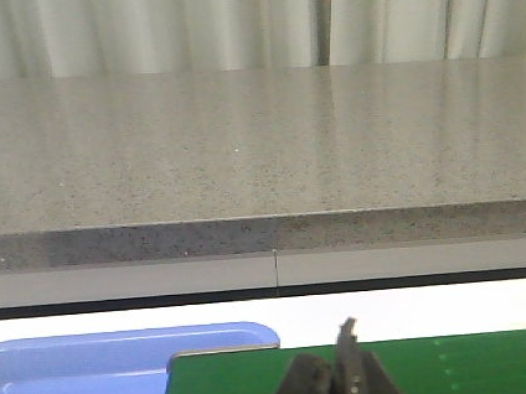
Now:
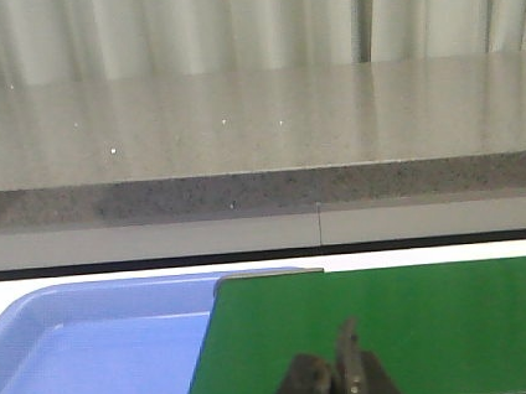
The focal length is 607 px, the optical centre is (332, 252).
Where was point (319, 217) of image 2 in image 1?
[276, 260]
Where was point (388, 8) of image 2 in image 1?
[348, 10]
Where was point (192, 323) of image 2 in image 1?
[146, 383]
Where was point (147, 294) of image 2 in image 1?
[99, 352]
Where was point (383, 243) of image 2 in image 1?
[339, 285]
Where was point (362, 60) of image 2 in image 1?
[321, 62]
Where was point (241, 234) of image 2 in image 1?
[196, 278]
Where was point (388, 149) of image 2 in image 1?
[345, 193]
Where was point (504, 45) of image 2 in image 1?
[462, 50]
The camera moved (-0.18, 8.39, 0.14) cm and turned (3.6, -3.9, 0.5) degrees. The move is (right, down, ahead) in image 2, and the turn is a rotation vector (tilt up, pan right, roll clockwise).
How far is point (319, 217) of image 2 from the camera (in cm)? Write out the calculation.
Match in image 1: (276, 260)
Lens distortion: small
With the camera's turn undone = (276, 260) rotated by (-3.6, 3.9, -0.5) degrees = (318, 298)
Disparity in y = 298 - 217 = 81 px
Pixels from centre = 298 - 252 = 46 px
Depth = (focal length * move down - pixels from centre * move ahead) / disparity = (607 * 8.39 - 46 * 0.14) / 81 = (5092.73 - 6.44) / 81 = 5086.29 / 81 = 62.8 cm
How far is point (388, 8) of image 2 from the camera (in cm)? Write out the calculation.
Match in image 1: (348, 10)
Lens distortion: small
With the camera's turn undone = (348, 10) rotated by (-3.6, 3.9, -0.5) degrees = (387, 52)
Disparity in y = 52 - 8 = 44 px
Pixels from centre = 52 - 252 = -200 px
Depth = (focal length * move down - pixels from centre * move ahead) / disparity = (607 * 8.39 - (-200) * 0.14) / 44 = (5092.73 - (-28)) / 44 = 5120.73 / 44 = 116.4 cm
